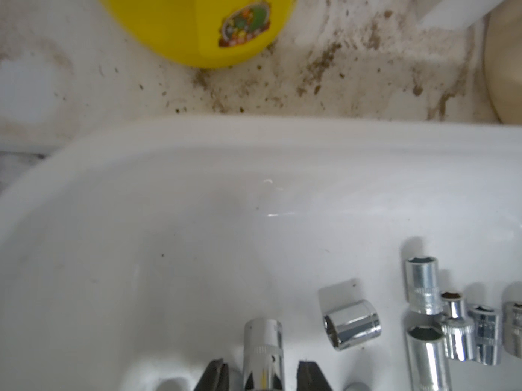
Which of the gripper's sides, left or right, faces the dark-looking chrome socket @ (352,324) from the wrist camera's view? right
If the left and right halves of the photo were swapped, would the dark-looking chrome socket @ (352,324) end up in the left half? yes
